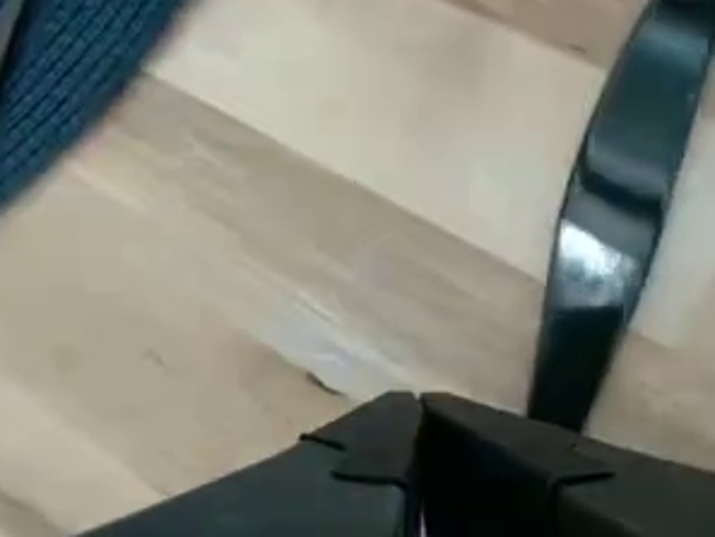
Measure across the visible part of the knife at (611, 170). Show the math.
Actual span: about 2.2 cm
Opposite edges: (577, 160), (671, 189)
Apparent span = sqrt((671 - 577)^2 + (189 - 160)^2) = 98 px
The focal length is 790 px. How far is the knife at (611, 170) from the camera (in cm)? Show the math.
Depth = focal length * actual span / apparent span = 790 * 2.2 / 98 = 17.7 cm
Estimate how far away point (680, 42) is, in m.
0.18
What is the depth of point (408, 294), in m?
0.20
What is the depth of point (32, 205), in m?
0.22
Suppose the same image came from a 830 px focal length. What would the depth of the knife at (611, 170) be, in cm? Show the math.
Depth = focal length * actual span / apparent span = 830 * 2.2 / 98 = 18.6 cm
